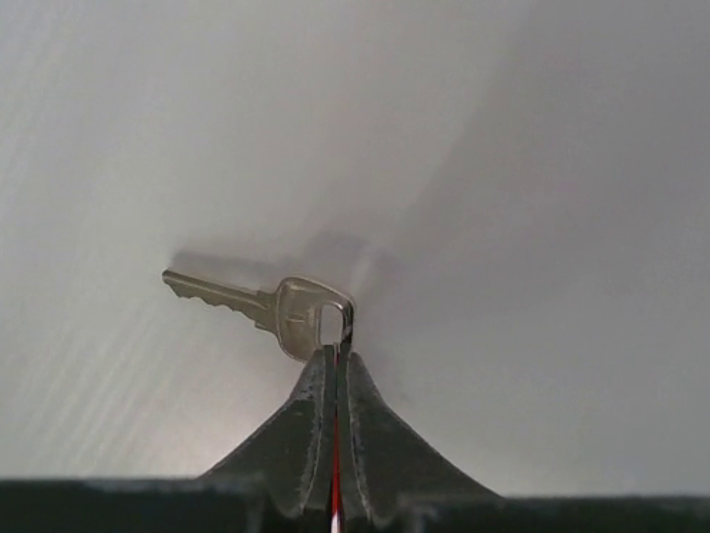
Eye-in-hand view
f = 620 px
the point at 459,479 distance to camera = 77 millimeters
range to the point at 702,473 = 155 millimeters
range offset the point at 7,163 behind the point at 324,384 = 46 millimeters
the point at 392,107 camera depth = 155 millimeters
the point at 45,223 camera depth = 166 millimeters
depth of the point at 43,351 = 169 millimeters
